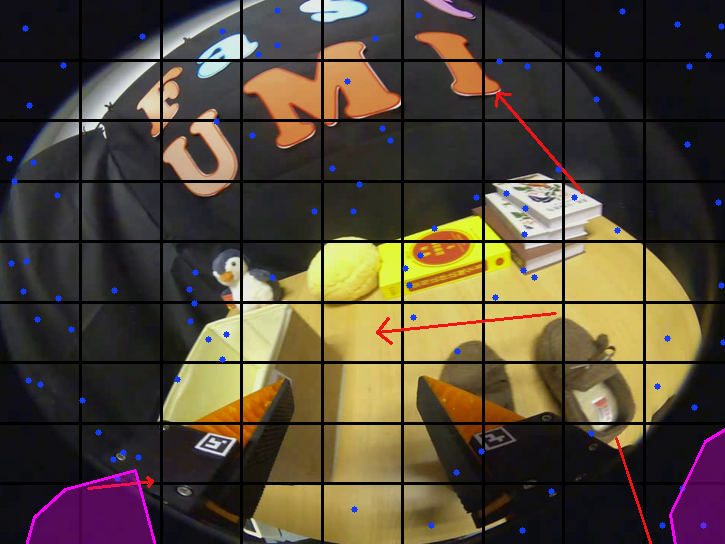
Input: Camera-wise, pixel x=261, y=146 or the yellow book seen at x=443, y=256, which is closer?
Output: The yellow book seen at x=443, y=256
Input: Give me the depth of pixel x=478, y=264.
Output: 423 mm
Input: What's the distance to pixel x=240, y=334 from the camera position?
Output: 356 mm
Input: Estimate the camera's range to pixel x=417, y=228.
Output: 710 mm
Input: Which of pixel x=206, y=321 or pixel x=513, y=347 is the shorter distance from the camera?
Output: Pixel x=513, y=347
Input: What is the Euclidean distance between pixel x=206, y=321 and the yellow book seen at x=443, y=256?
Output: 986 mm
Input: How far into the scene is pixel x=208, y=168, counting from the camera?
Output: 621 mm
